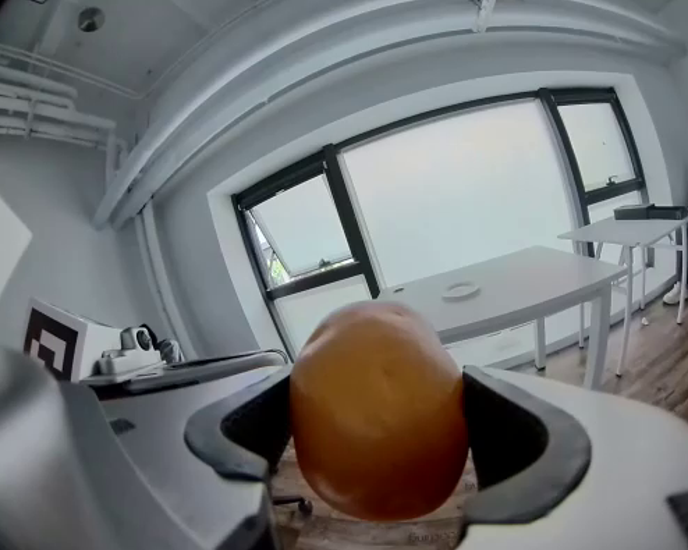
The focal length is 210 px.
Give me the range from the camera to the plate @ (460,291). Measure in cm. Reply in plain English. In camera coordinates, the plate @ (460,291) has a depth of 70.4 cm.
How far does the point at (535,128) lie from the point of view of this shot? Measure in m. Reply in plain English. From the lens, the point at (535,128) is about 0.911 m away.
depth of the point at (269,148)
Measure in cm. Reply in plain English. The point at (269,148) appears at a camera distance of 117.6 cm.
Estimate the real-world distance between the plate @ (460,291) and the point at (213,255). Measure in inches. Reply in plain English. distance from the plate @ (460,291) to the point at (213,255) is roughly 63.7 in
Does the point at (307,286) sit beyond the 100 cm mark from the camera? Yes.
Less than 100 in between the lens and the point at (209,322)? Yes.
